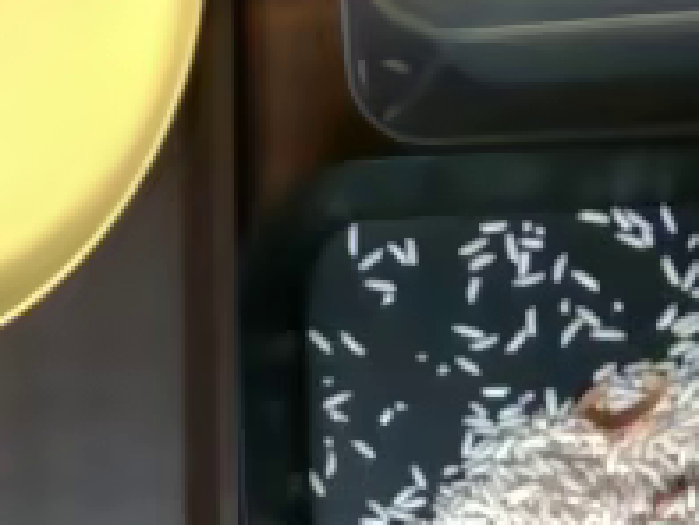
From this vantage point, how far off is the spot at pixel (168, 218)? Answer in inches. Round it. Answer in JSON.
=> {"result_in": 10}
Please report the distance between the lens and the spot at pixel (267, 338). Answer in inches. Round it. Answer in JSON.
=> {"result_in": 10}
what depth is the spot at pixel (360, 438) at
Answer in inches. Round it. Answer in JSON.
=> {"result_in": 10}
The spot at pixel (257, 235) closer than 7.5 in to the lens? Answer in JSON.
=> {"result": false}
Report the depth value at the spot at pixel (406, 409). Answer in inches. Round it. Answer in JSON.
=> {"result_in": 10}
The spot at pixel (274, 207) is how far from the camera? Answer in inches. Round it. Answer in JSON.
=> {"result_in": 10}
